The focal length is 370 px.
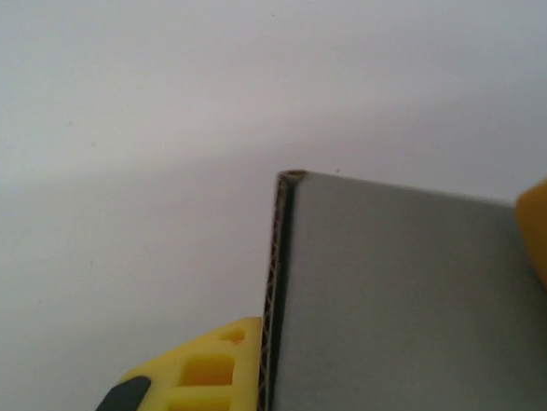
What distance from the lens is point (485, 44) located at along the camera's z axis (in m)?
0.312

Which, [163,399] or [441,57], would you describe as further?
[441,57]

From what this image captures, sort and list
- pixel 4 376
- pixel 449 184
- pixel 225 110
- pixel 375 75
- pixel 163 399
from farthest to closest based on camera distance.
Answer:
pixel 375 75, pixel 225 110, pixel 449 184, pixel 4 376, pixel 163 399

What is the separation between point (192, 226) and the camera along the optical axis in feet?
0.574

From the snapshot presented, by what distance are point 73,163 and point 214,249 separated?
9.4 cm

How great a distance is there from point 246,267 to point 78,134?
0.129 meters

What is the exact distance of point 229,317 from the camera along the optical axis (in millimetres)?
150

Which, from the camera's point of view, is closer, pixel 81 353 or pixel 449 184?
pixel 81 353

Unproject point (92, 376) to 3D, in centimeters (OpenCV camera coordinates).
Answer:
(-6.6, 6.3, 13.2)

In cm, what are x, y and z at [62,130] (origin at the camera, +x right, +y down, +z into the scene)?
(-12.2, -4.3, 20.8)

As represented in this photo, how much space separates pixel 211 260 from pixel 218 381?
0.309 ft

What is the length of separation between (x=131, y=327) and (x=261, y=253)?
6.2 cm

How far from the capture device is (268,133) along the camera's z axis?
22.0cm

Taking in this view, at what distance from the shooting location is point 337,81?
10.22 inches

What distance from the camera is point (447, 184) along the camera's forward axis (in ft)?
0.676

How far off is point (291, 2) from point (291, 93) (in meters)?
0.140

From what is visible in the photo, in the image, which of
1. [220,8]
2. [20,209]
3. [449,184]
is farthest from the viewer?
[220,8]

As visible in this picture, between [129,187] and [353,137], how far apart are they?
13.2cm

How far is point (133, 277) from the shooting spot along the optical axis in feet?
0.514

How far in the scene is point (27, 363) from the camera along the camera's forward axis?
133mm

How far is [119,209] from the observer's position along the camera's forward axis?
0.583ft

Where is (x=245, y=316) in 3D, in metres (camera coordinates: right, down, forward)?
(-0.012, 0.046, 0.150)

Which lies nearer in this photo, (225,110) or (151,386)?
(151,386)
